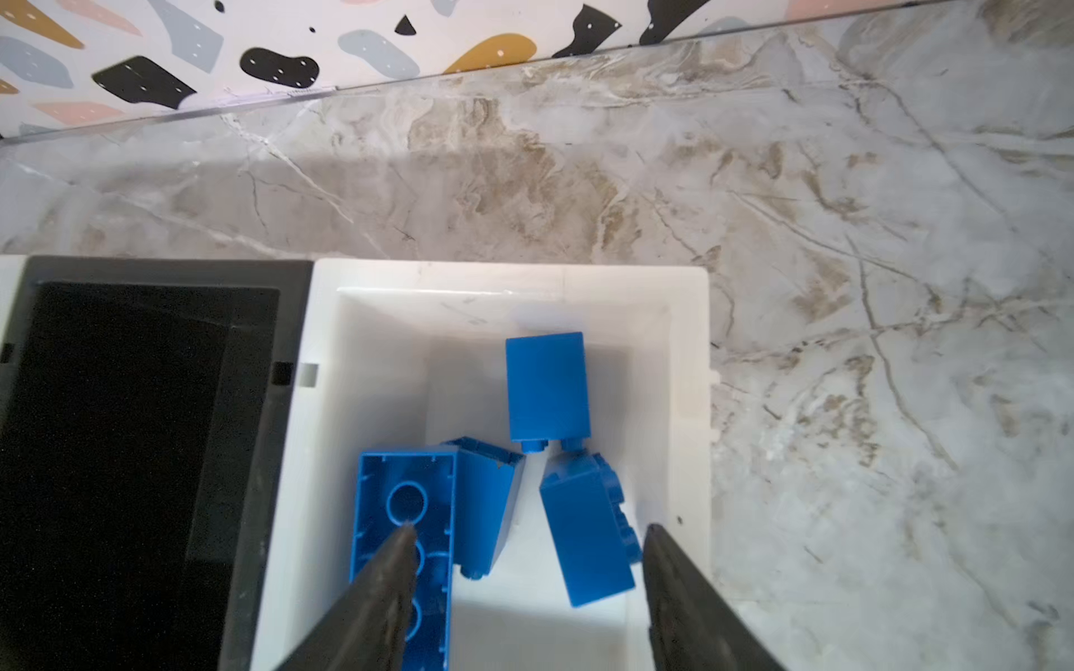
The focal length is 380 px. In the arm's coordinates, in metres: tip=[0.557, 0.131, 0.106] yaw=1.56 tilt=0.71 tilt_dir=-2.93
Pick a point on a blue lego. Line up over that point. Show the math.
Blue lego: at (594, 539)
Where the gripper would land: (535, 528)
Offset right in the image ~ 0.017 m
Offset up in the image ~ -0.003 m
Image right, in the arm's axes = (cos(yaw), sin(yaw)) = (cos(1.56), sin(1.56)) = (0.011, 1.000)
Image up, in the arm's axes = (-sin(yaw), cos(yaw)) = (-1.000, 0.011)
Move = offset right * image right + offset up * image up = 0.017 * (0.011, 1.000) + (-0.003) * (-1.000, 0.011) = (0.003, 0.017) m
Target = tip + move = (0.557, 0.131) + (0.003, 0.017) = (0.560, 0.148) m
Length of the move = sqrt(0.003**2 + 0.017**2) = 0.017 m
Lined up already (within 0.02 m)? 0.017 < 0.02, so yes
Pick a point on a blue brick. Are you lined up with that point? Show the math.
Blue brick: at (404, 481)
Where the gripper would land: (535, 528)
Offset right in the image ~ -0.044 m
Offset up in the image ~ 0.011 m
Image right, in the arm's axes = (cos(yaw), sin(yaw)) = (cos(1.56), sin(1.56)) = (0.011, 1.000)
Image up, in the arm's axes = (-sin(yaw), cos(yaw)) = (-1.000, 0.011)
Move = offset right * image right + offset up * image up = -0.044 * (0.011, 1.000) + 0.011 * (-1.000, 0.011) = (-0.011, -0.044) m
Target = tip + move = (0.557, 0.131) + (-0.011, -0.044) = (0.546, 0.087) m
Length of the move = sqrt((-0.011)**2 + (-0.044)**2) = 0.045 m
Lined up (within 0.02 m)? 0.045 >= 0.02, so no
